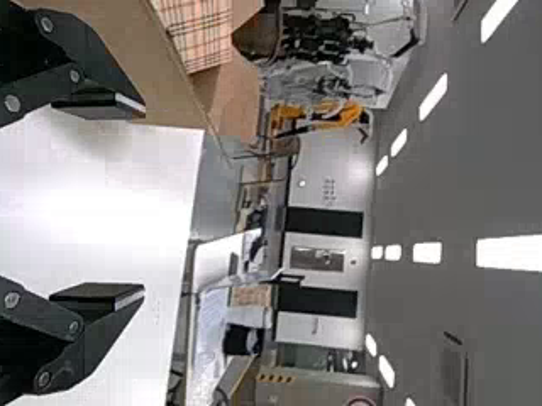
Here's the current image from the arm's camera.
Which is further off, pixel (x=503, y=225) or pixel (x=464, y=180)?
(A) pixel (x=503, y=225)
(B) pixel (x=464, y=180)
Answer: (B) pixel (x=464, y=180)
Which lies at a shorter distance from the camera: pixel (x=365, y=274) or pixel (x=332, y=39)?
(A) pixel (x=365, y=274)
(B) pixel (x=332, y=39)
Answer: (B) pixel (x=332, y=39)
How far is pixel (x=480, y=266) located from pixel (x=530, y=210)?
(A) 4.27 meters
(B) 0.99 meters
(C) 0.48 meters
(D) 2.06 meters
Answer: (B) 0.99 meters
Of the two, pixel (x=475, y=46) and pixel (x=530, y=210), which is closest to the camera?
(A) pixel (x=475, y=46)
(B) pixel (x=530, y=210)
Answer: (B) pixel (x=530, y=210)
